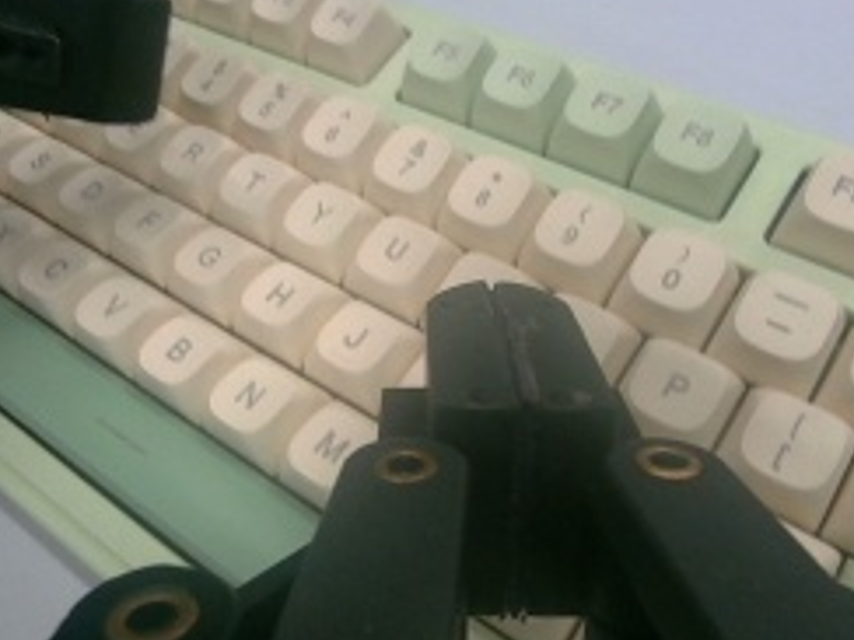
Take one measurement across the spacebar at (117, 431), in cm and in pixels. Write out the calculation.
True size ≈ 1.7 cm
Opposite edges: (86, 477), (141, 397)
Size in pixels = √((141 − 86)² + (477 − 397)²) = 97 px
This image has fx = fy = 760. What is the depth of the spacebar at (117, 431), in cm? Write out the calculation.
Depth = focal length × true size ÷ size in pixels = 760 × 1.7 ÷ 97 = 13.3 cm
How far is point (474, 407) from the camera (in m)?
0.08
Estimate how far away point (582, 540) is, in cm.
7.9
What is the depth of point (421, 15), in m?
0.18
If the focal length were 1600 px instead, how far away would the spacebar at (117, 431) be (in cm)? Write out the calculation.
Depth = focal length × true size ÷ size in pixels = 1600 × 1.7 ÷ 97 = 28.0 cm
